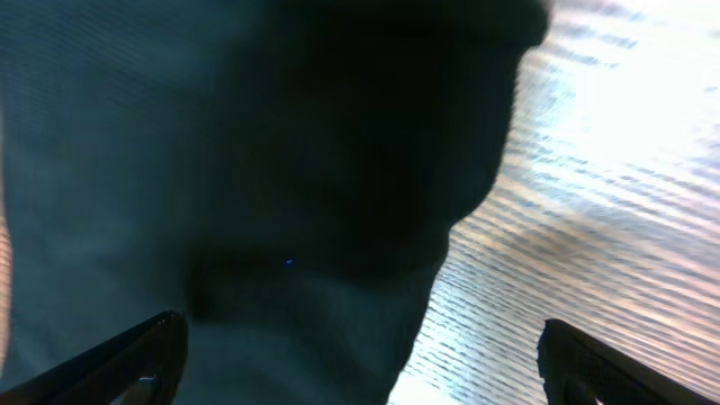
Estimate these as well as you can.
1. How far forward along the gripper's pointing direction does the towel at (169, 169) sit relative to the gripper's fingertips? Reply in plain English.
The gripper's remaining advance to be level with the towel at (169, 169) is 3.4 cm.
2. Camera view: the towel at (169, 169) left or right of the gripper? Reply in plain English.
The lateral correction needed for the towel at (169, 169) is to the left.
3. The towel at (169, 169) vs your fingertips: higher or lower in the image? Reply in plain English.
The towel at (169, 169) is higher in the image.
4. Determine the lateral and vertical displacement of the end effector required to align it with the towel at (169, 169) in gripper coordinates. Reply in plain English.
The sideways and vertical offset from the gripper's axis to the towel at (169, 169) is 5.8 cm left and 3.2 cm up.
